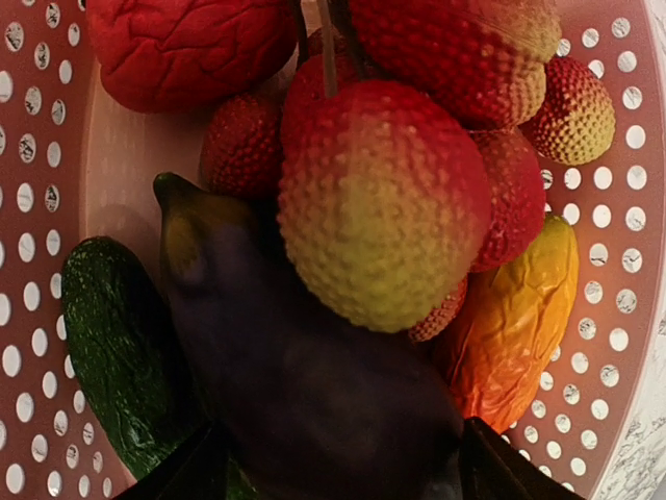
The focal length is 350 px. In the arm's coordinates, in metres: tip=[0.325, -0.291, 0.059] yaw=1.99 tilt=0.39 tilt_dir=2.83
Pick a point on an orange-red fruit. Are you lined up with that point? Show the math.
Orange-red fruit: at (510, 156)
Where the gripper would land: (342, 439)
Offset right in the picture: about 0.033 m
Offset up in the picture: about 0.077 m
Picture right, in the arm's axes = (cos(yaw), sin(yaw)) = (cos(1.99), sin(1.99)) = (-0.407, 0.913)
Picture up, in the arm's axes = (-sin(yaw), cos(yaw)) = (-0.913, -0.407)
Move = offset right * picture right + offset up * picture up = 0.033 * (-0.407, 0.913) + 0.077 * (-0.913, -0.407) = (-0.084, -0.001) m
Goal = tip + move = (0.325, -0.291) + (-0.084, -0.001) = (0.241, -0.292) m
Length of the move = sqrt((-0.084)^2 + (-0.001)^2) = 0.084 m
Lined up (within 0.02 m)? 0.084 >= 0.02, so no
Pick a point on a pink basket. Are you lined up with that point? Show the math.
Pink basket: at (81, 158)
Where the gripper would land: (342, 439)
Offset right in the picture: about -0.086 m
Offset up in the picture: about 0.089 m
Picture right, in the arm's axes = (cos(yaw), sin(yaw)) = (cos(1.99), sin(1.99)) = (-0.407, 0.913)
Picture up, in the arm's axes = (-sin(yaw), cos(yaw)) = (-0.913, -0.407)
Move = offset right * picture right + offset up * picture up = -0.086 * (-0.407, 0.913) + 0.089 * (-0.913, -0.407) = (-0.046, -0.115) m
Goal = tip + move = (0.325, -0.291) + (-0.046, -0.115) = (0.279, -0.406) m
Length of the move = sqrt((-0.046)^2 + (-0.115)^2) = 0.124 m
Lined up (within 0.02 m)? 0.124 >= 0.02, so no
